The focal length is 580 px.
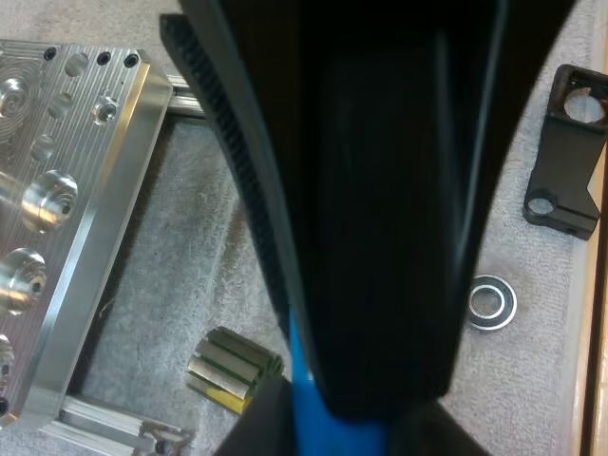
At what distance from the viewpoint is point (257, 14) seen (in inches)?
2.42

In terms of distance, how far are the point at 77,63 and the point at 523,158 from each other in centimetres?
28.1

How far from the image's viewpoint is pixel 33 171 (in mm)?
354

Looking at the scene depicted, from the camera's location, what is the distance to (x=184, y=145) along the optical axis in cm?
39.9

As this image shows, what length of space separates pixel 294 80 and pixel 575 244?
283 millimetres

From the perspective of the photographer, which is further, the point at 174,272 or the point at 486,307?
the point at 174,272

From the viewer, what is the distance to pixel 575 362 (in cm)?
29.5

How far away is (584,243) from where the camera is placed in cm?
30.8

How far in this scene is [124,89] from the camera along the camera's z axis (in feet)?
1.160

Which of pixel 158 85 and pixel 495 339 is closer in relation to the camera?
pixel 495 339

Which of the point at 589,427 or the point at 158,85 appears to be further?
the point at 158,85

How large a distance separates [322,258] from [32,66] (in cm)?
37.7

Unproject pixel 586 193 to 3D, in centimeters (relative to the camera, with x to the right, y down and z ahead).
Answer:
(14.2, -2.4, 30.5)

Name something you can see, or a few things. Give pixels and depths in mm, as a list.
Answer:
- fixture (57, 238): 337 mm
- black bracket (567, 142): 316 mm

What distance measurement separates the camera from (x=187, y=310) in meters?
0.362

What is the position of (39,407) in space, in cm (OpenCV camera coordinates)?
(-15.5, 9.5, 32.7)

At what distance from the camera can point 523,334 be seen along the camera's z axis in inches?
12.01

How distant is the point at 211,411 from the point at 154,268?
0.100 metres
